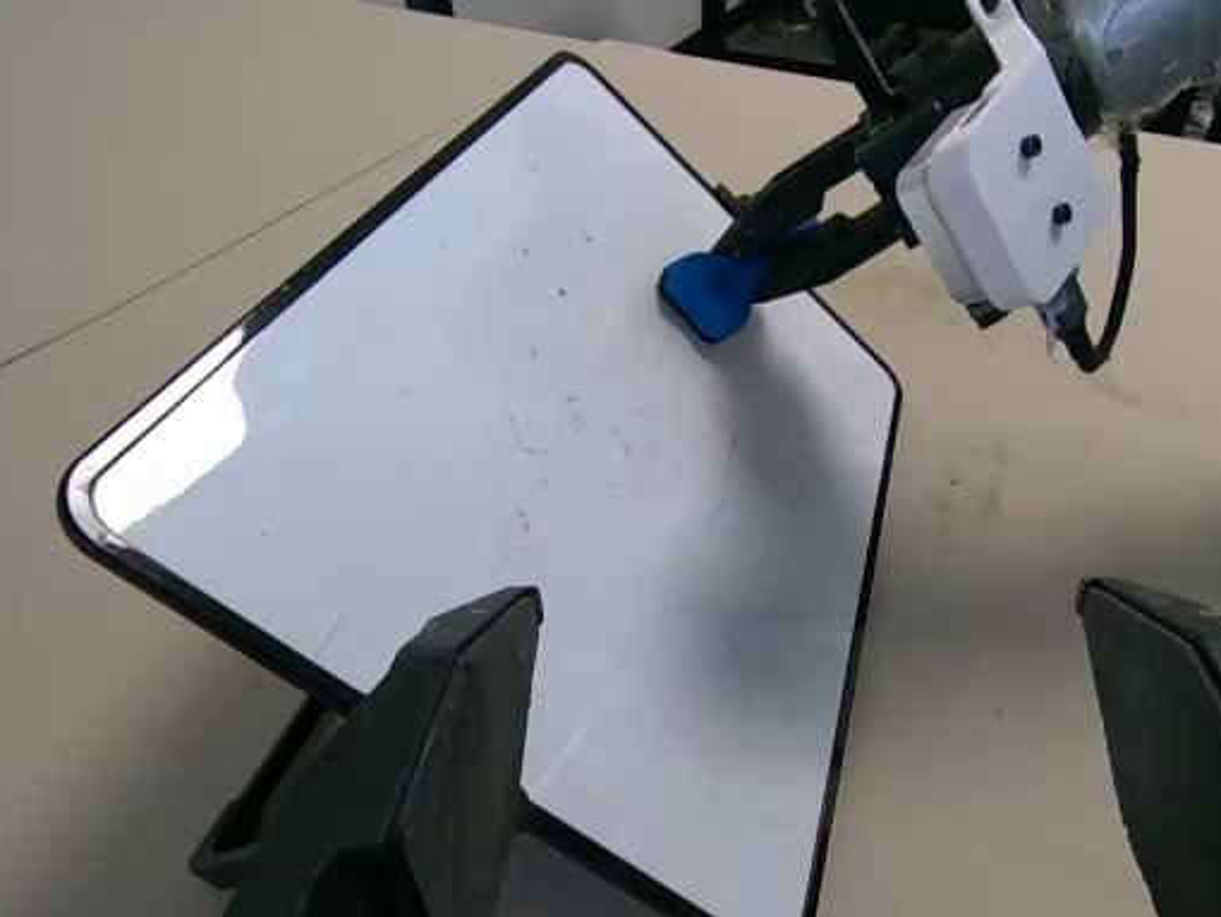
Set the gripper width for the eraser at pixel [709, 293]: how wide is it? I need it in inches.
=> I'd say 1.4 inches.
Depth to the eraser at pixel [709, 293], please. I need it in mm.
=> It's about 336 millimetres away.
